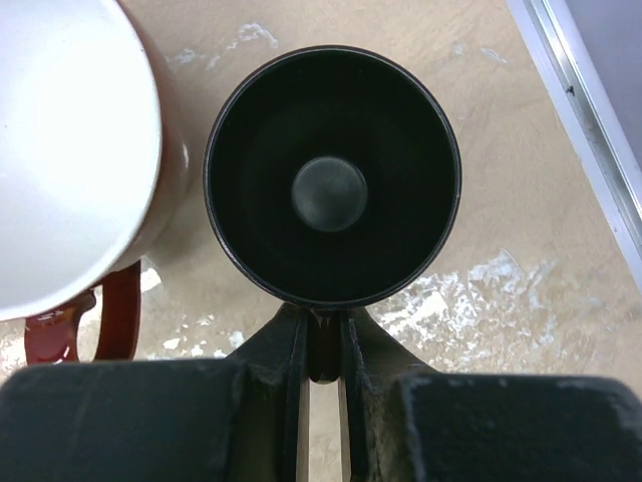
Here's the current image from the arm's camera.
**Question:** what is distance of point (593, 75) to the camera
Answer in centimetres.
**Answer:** 19.4 cm

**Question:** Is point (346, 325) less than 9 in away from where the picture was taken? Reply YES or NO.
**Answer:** YES

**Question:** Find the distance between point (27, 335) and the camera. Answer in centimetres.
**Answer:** 12.0 cm

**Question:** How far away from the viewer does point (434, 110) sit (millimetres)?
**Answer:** 106 mm

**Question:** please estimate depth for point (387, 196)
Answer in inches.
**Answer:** 5.7 in

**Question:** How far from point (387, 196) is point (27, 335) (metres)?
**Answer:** 0.125 m

